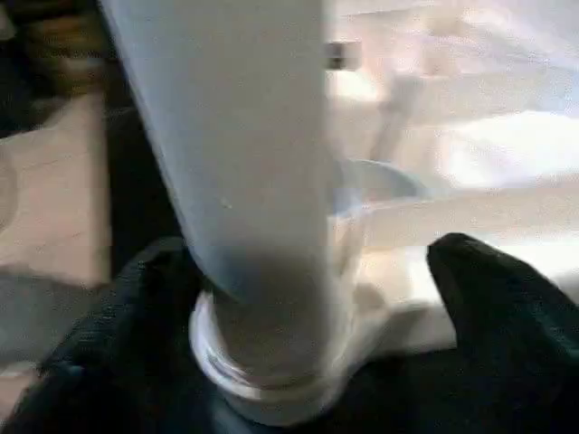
Prompt: Looking at this photo, what's the depth of pixel column 118, row 382? Measure in cm.
Response: 6.2

Prompt: Looking at this photo, what's the depth of pixel column 109, row 344? Measure in cm.
Response: 6.1

Prompt: Looking at this photo, what's the depth of pixel column 112, row 303? Measure in cm.
Response: 6.7

Prompt: Looking at this photo, what's the depth of pixel column 128, row 398? Measure in cm.
Response: 6.4

Prompt: Straight-line distance, pixel column 118, row 382 to pixel column 112, row 303? Measure in cm.
Response: 1.4

